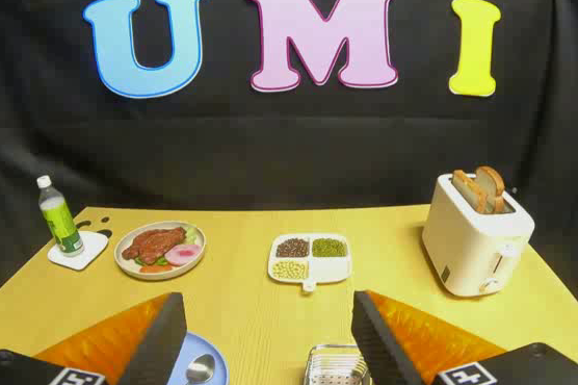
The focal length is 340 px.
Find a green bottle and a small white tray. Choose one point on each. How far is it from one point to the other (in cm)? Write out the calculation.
Green bottle: at (57, 216), depth ≈ 64.3 cm
Small white tray: at (330, 268), depth ≈ 60.3 cm
Gap across the image ≈ 59.0 cm
Depth gap = 64.3 - 60.3 = 4.0 cm
Distance = √(gap across the image² + depth gap²) = √(59.0² + 4.0²) = 59.1 cm
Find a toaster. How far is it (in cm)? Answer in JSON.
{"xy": [477, 242], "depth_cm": 42.4}
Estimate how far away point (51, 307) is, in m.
0.507
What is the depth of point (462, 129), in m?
0.795
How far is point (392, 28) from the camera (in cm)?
70.8
